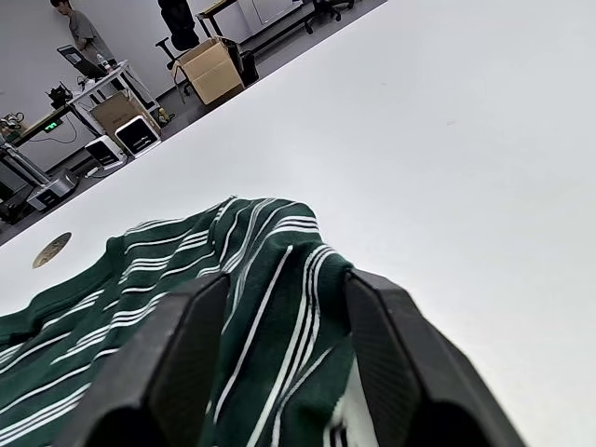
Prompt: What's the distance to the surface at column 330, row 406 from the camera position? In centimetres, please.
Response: About 9.3cm

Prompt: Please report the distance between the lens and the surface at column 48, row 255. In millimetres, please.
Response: About 371mm

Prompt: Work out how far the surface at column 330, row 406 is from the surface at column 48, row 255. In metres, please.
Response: About 0.438m

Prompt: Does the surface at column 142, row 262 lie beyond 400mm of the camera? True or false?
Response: False

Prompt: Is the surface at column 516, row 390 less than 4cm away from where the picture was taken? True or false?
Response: False

